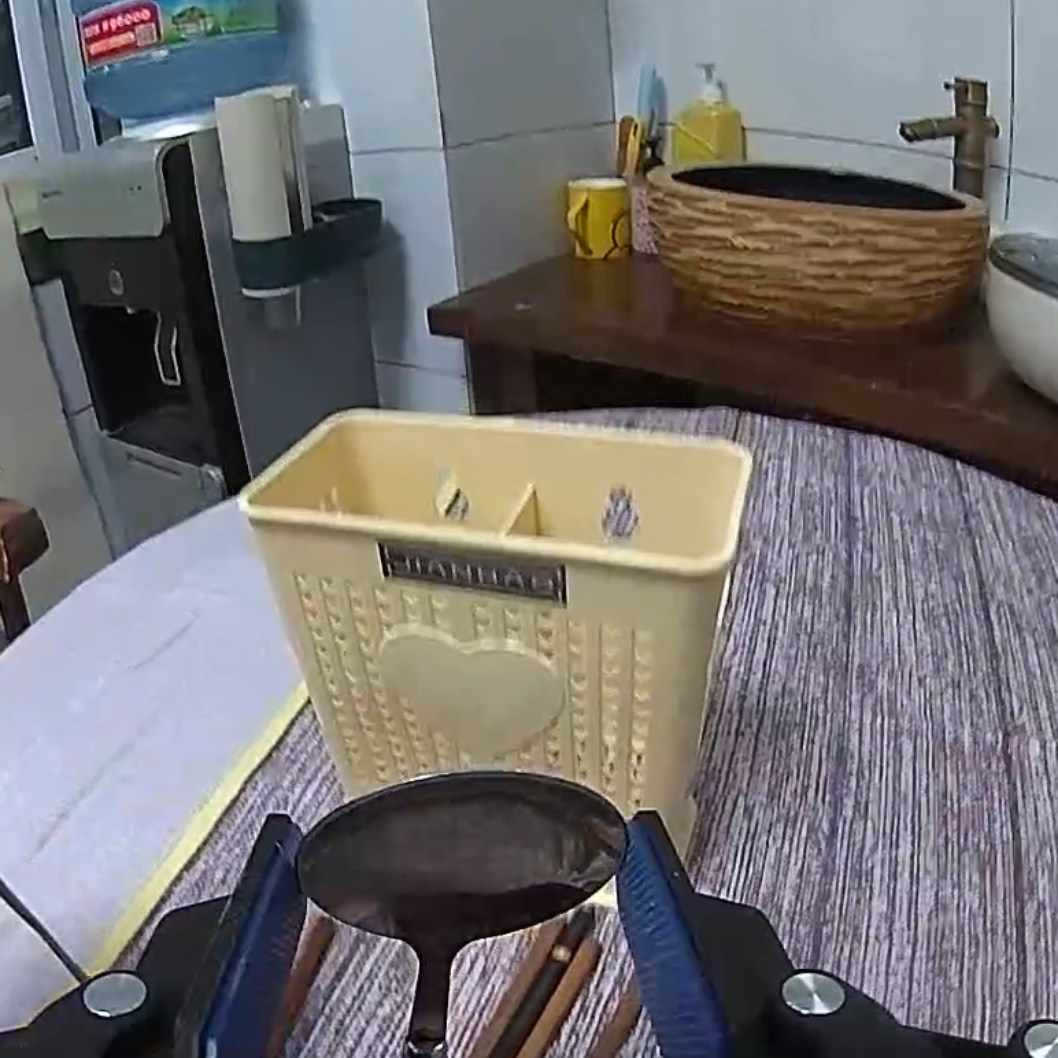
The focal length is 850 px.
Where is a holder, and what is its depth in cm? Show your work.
Position in the image: (502, 609)
Edges: (266, 576), (719, 645)
Size in pixels = sqrt((719 - 266)^2 + (645 - 576)^2) = 458 px
Real size ≈ 13.4 cm
Distance from the camera = focal length * real size / size in pixels = 850 * 13.4 / 458 = 24.9 cm
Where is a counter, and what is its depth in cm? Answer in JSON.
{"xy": [1009, 759], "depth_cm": 31.7}
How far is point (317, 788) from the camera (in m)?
0.357
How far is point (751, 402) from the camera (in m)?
0.770
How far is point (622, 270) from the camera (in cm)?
100.4
